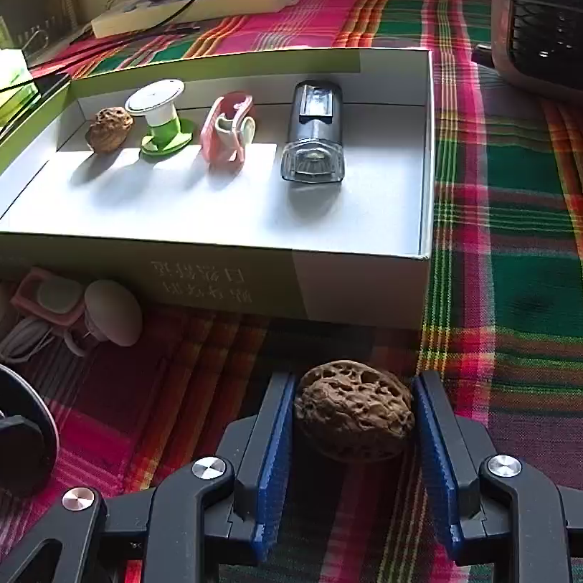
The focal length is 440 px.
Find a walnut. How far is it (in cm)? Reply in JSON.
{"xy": [355, 414], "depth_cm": 9.9}
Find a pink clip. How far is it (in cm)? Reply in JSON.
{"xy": [228, 129], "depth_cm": 20.9}
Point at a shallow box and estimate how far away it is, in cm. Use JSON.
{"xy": [132, 210], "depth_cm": 19.3}
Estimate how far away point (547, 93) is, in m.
0.231
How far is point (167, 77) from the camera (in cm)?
23.4
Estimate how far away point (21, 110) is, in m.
0.317
